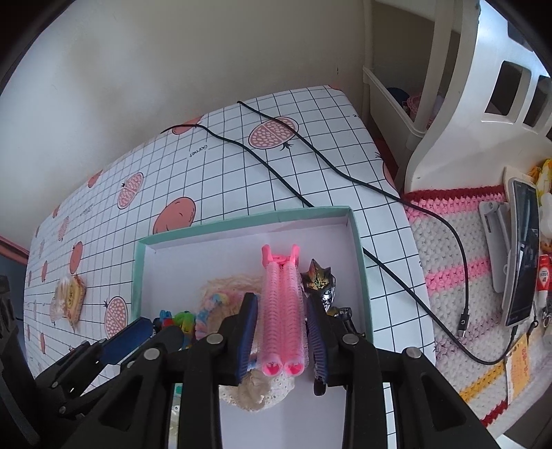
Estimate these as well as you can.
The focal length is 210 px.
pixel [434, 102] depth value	0.153 meters
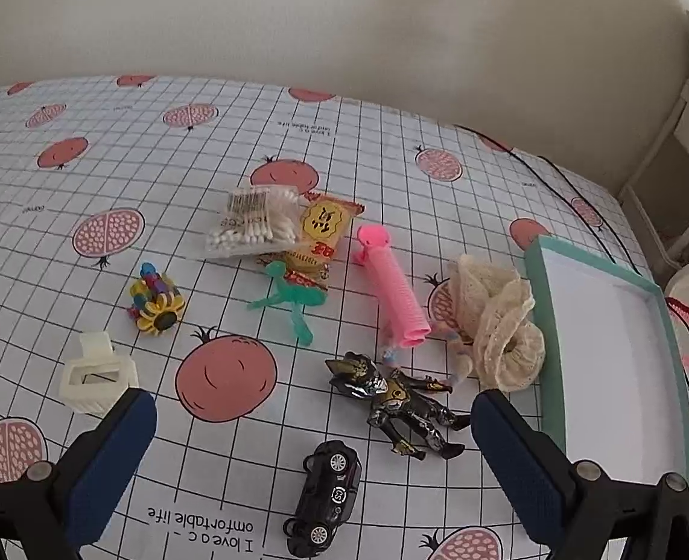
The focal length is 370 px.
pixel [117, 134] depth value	0.350 meters
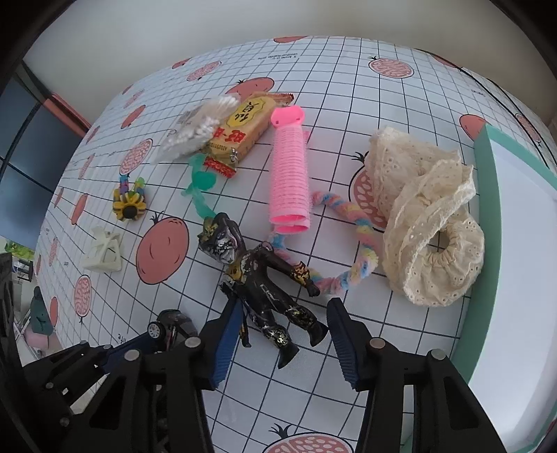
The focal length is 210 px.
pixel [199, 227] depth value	0.167 meters
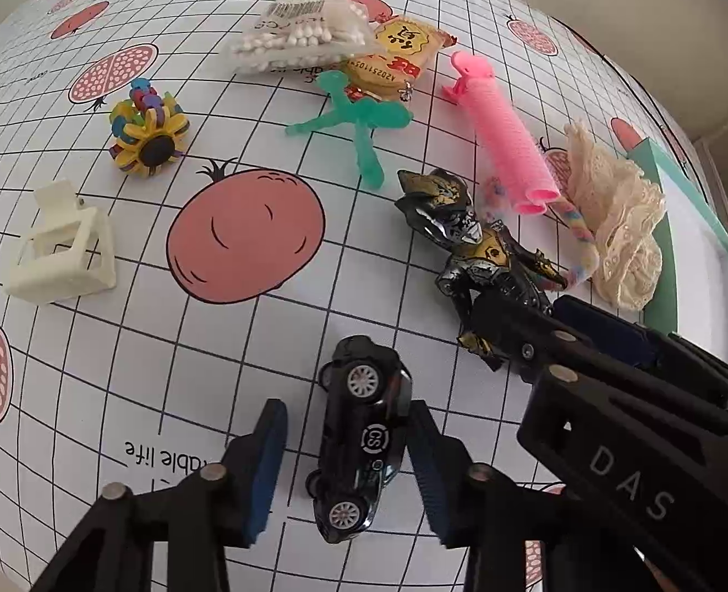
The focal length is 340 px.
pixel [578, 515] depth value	0.052 meters
